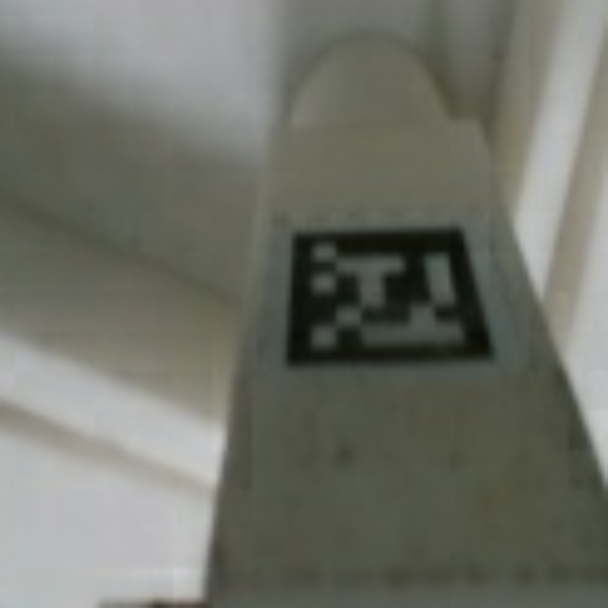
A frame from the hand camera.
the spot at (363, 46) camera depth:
138mm.
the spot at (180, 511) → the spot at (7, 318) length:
34mm.
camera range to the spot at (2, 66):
145mm.
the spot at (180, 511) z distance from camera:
135mm.
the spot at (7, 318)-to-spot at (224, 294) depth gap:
21mm.
